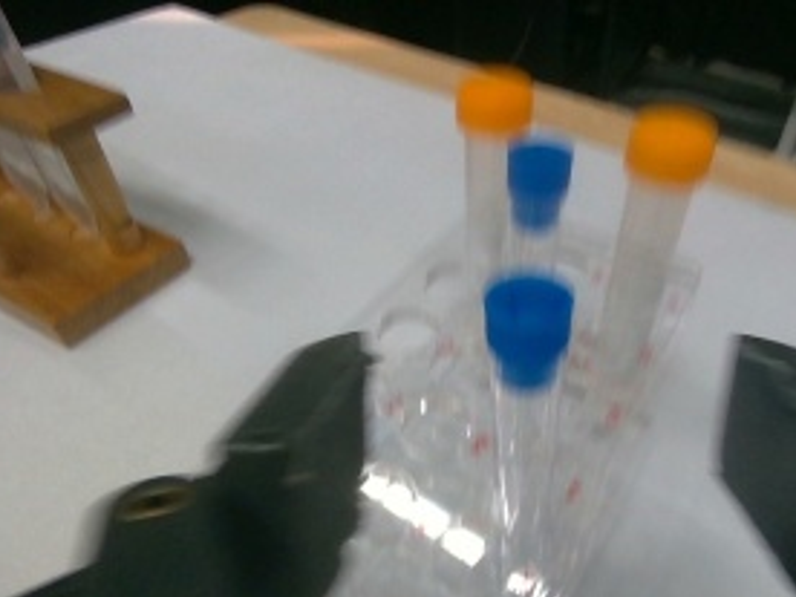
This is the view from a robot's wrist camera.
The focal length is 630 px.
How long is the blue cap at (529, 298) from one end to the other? around 21 millimeters
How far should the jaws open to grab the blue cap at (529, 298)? around 15 millimeters
